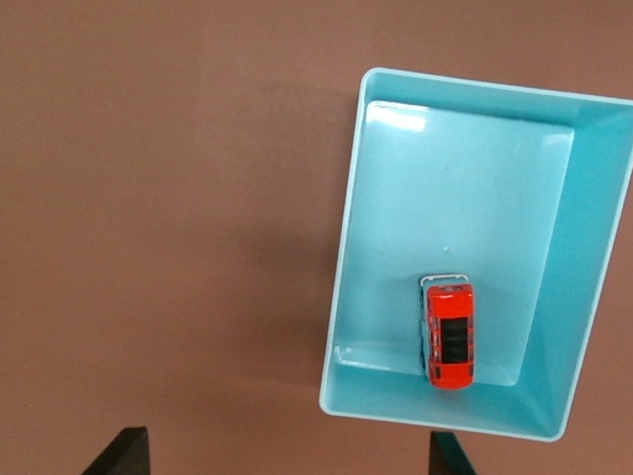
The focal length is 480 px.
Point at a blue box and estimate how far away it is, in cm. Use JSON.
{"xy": [490, 181], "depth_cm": 50.5}
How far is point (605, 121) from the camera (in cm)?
43.5
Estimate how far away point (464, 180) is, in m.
0.506
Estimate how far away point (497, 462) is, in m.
0.573
